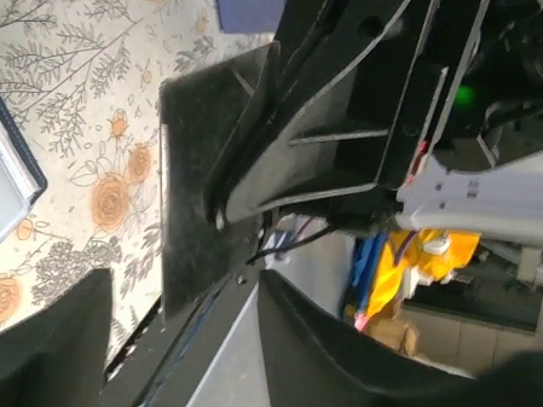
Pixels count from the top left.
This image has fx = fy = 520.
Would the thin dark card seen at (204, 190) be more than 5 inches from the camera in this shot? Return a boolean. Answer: True
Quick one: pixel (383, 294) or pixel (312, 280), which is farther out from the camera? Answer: Pixel (383, 294)
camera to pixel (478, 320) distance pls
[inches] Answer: Around 61.1 inches
